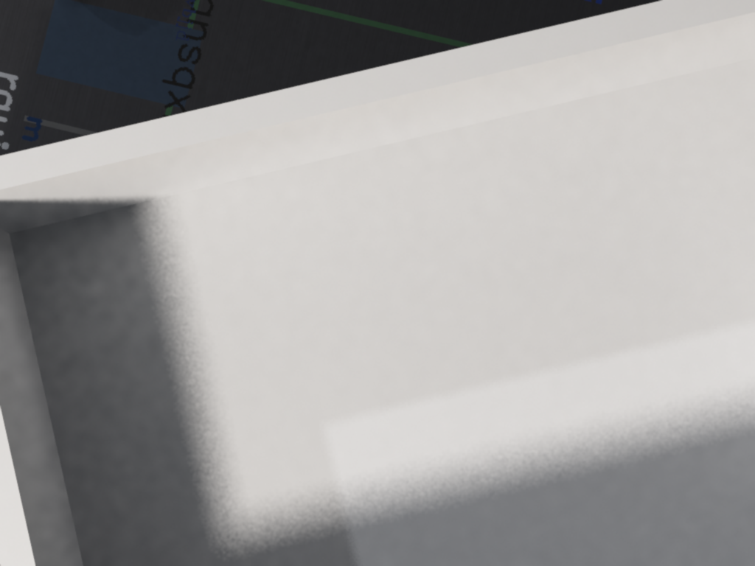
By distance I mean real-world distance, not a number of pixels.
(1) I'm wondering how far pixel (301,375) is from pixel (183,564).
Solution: about 5.8 centimeters
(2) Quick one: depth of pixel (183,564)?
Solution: about 50.3 centimeters
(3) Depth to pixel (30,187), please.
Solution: about 45.1 centimeters
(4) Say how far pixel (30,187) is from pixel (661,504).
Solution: about 18.4 centimeters
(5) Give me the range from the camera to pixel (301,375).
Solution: about 50.8 centimeters
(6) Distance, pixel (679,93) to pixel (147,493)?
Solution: about 17.7 centimeters
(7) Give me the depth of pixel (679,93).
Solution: about 51.5 centimeters
